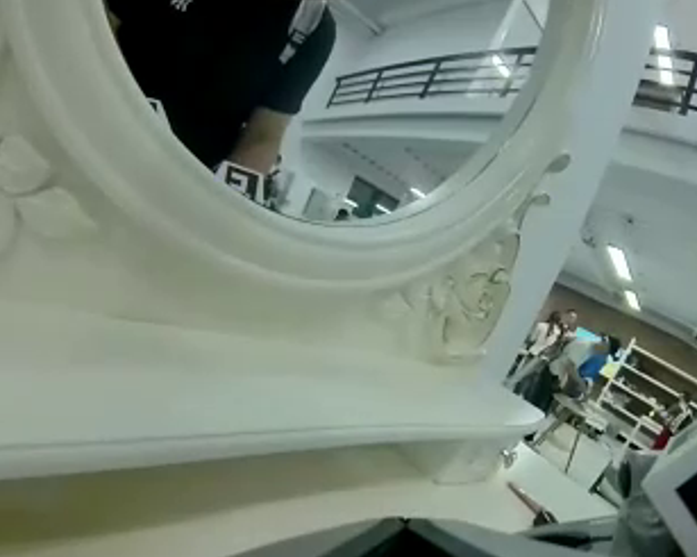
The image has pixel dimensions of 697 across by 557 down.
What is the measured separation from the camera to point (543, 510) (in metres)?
0.284

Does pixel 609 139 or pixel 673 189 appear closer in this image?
pixel 609 139

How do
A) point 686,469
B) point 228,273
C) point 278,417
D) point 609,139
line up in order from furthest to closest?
1. point 609,139
2. point 228,273
3. point 278,417
4. point 686,469

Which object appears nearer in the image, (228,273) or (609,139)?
(228,273)

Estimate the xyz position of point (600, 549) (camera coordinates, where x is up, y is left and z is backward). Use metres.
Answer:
(-0.104, -0.099, -0.086)

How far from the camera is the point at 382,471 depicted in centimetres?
29.1

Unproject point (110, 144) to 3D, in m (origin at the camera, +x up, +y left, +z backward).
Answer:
(0.073, 0.124, -0.165)

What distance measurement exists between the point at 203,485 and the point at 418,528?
0.600 ft

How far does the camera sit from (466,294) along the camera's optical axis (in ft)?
1.234

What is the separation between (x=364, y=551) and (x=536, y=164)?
0.427m

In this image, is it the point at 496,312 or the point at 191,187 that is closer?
the point at 191,187

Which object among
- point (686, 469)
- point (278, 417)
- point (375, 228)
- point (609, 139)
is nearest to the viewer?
point (686, 469)

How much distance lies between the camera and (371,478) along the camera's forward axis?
276 mm

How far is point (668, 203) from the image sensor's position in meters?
2.128

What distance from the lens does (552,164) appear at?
38.0cm

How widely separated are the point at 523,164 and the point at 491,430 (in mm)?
298

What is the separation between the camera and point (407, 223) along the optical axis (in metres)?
0.317

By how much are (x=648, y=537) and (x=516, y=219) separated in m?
0.373

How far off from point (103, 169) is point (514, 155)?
15.02 inches

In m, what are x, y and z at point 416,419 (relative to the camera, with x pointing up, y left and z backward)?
(-0.101, -0.048, -0.228)

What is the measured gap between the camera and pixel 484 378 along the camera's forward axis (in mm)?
442

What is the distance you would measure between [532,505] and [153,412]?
39.6 cm

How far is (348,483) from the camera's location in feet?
0.853
